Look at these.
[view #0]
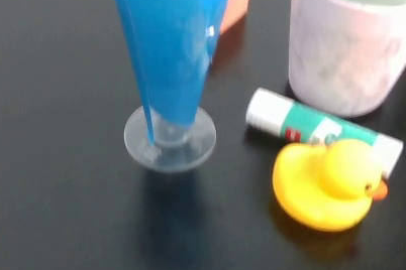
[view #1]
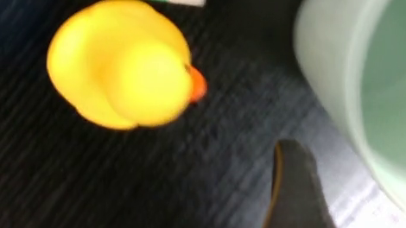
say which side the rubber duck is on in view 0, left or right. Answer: right
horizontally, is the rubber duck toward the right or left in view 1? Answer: left
